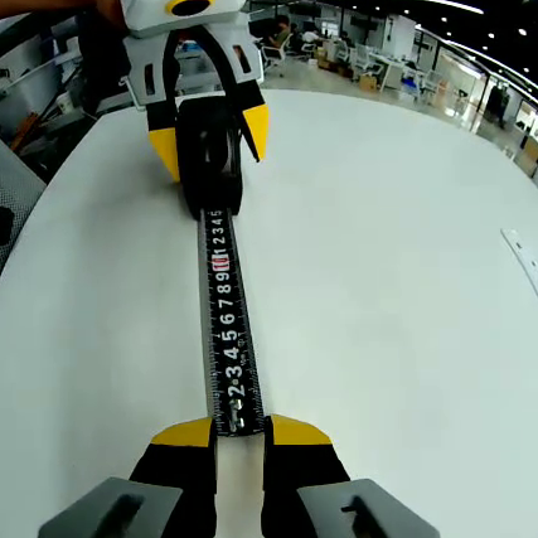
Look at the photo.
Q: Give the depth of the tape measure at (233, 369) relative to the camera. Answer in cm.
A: About 12.9 centimeters
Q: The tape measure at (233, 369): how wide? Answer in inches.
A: About 0.9 inches
